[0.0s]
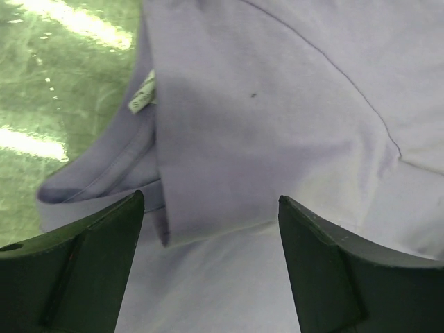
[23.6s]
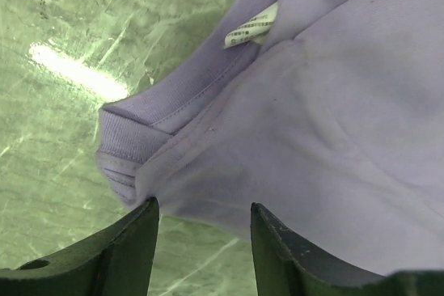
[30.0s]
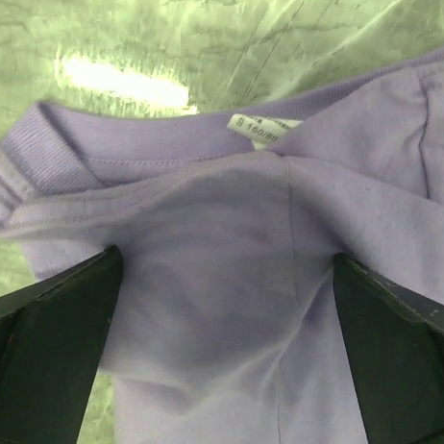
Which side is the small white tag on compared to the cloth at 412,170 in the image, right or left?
left
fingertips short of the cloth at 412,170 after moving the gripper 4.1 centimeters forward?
no
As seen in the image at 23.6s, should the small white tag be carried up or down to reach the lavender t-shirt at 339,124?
down
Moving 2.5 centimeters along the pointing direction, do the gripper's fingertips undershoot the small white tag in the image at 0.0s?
yes
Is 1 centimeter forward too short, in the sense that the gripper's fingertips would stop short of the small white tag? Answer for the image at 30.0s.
yes
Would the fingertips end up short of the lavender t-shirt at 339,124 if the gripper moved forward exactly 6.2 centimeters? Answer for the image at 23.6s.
no
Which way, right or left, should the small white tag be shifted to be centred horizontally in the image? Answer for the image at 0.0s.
right
